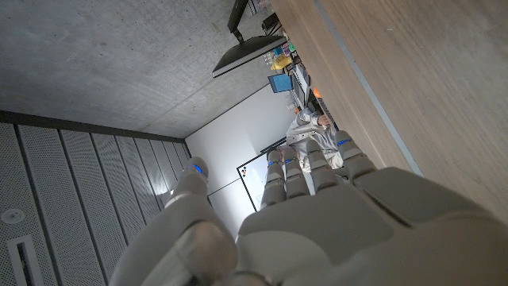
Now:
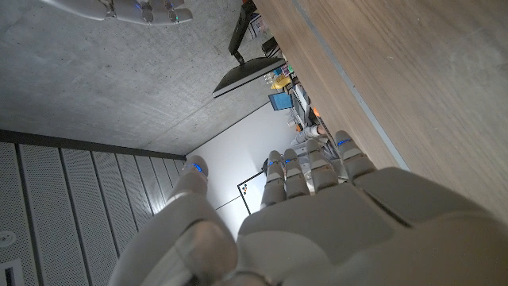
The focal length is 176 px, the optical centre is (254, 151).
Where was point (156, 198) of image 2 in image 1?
[157, 179]
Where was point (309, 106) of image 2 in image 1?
[310, 87]
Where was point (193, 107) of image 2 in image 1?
[191, 89]
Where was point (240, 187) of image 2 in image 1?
[240, 169]
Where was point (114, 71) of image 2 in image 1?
[110, 49]
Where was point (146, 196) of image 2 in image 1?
[147, 177]
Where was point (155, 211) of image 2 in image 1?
[157, 193]
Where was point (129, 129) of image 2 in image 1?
[128, 111]
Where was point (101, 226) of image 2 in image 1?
[105, 205]
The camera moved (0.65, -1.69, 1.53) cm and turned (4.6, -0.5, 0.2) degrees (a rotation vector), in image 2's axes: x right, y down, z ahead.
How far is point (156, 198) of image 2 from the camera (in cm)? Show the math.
In image 1: (157, 179)
Lens distortion: small
Without the rotation = (157, 179) rotated by (-4.6, 0.5, -0.2) degrees = (158, 194)
Parallax in y = 194 - 198 = -4 px, too small to triangulate
Depth by eye ~ 177.7 cm
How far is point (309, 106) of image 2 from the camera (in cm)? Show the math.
In image 1: (310, 87)
Lens distortion: small, but non-square pixels can throw off triangulation
Depth by eye ~ 132.8 cm
